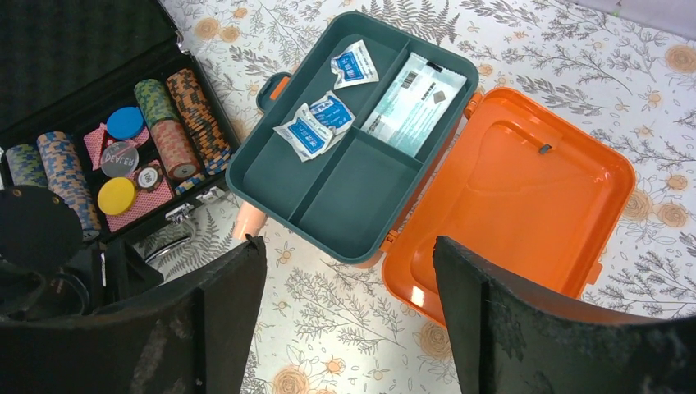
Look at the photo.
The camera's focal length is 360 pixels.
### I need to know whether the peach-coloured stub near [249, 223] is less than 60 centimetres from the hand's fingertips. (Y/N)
Y

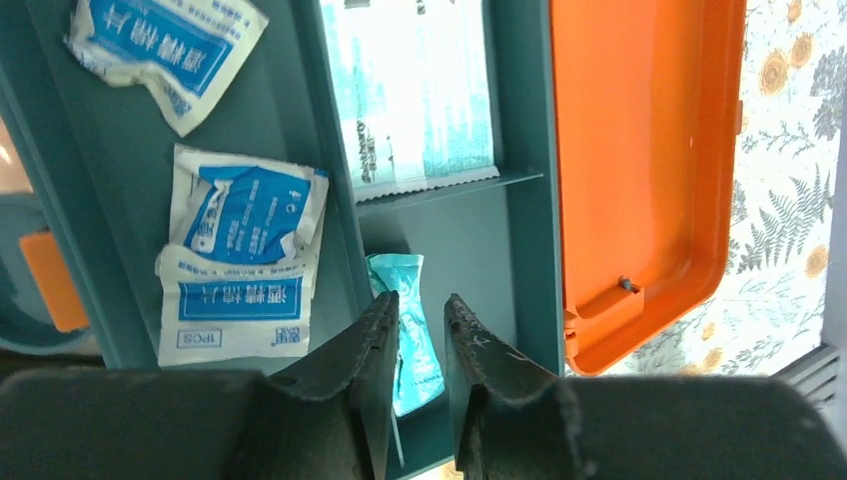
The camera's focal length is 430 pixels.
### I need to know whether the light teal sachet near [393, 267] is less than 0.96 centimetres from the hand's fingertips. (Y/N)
N

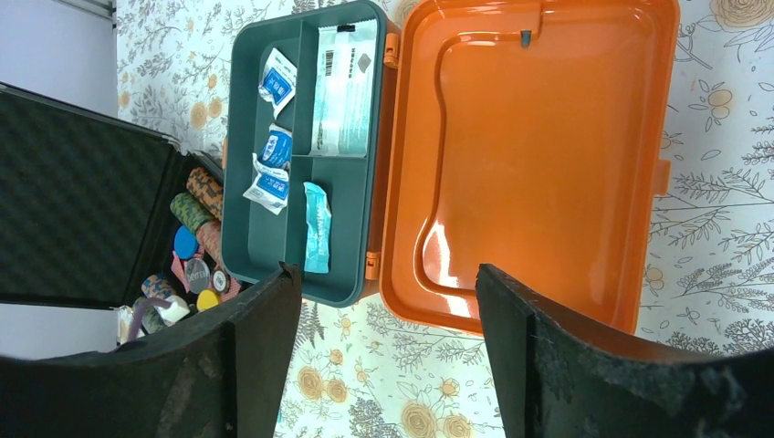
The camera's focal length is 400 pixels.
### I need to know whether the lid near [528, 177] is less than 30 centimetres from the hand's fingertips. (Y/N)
Y

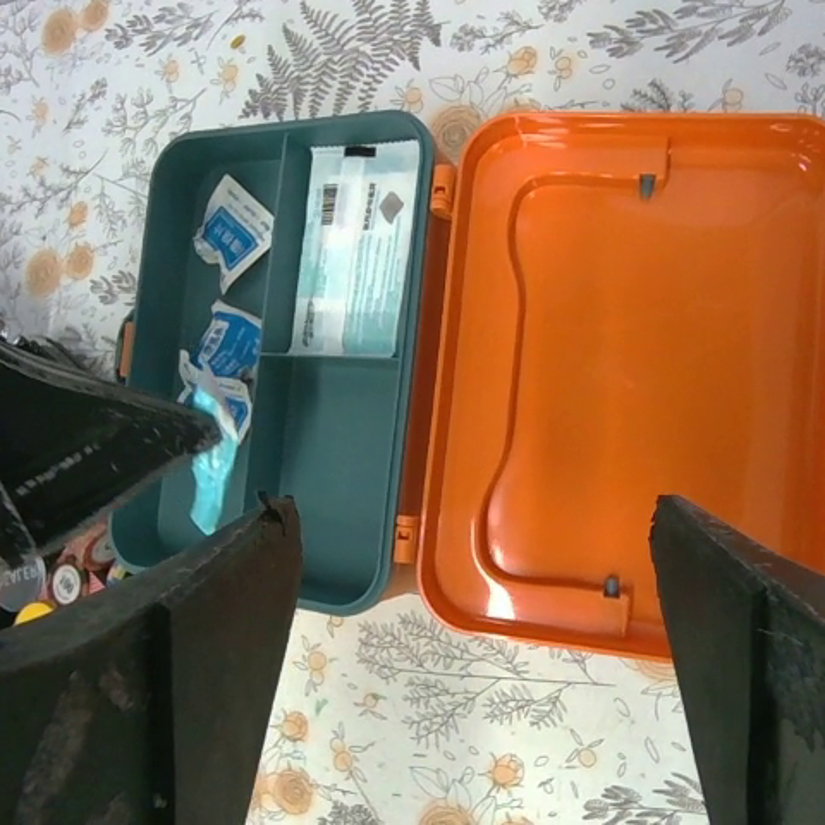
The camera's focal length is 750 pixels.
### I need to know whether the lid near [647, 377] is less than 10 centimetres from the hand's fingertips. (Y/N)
N

